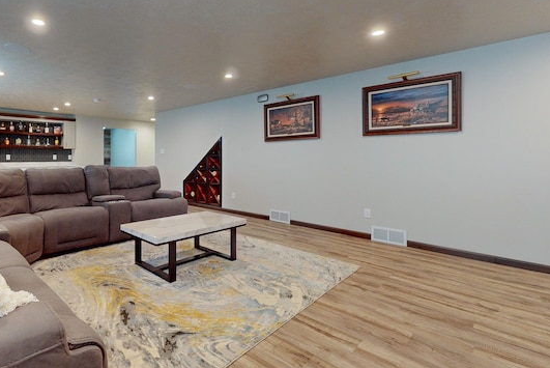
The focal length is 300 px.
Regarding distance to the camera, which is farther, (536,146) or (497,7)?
(536,146)

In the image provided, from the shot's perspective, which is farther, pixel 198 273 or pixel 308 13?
pixel 198 273

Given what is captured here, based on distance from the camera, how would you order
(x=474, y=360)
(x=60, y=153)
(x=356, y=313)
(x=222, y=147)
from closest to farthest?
(x=474, y=360), (x=356, y=313), (x=222, y=147), (x=60, y=153)

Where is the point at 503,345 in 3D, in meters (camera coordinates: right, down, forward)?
(1.37, 0.96, 1.72)

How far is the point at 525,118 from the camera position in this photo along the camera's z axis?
111 inches

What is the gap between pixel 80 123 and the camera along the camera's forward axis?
26.6 ft

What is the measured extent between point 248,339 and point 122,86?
4600 millimetres

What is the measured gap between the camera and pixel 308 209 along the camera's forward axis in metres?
4.66

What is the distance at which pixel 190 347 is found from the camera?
1.77 metres

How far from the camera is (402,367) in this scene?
5.18 feet

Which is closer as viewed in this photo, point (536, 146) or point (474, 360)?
point (474, 360)

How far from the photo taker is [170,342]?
5.94ft

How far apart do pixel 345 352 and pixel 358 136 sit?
9.68ft

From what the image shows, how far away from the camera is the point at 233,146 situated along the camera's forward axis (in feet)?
19.1

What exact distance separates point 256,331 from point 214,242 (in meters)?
2.06

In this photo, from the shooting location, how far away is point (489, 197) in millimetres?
3059

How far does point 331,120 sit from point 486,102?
1.92 meters

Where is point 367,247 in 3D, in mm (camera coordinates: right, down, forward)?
(1155, 784, 3648)

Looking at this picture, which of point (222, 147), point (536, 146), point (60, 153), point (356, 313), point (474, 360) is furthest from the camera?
point (60, 153)

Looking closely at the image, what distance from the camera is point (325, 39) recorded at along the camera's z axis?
2912 millimetres

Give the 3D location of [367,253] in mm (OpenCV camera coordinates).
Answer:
(1081, 806, 3416)

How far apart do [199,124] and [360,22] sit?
463 cm

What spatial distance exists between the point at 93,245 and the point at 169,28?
261cm
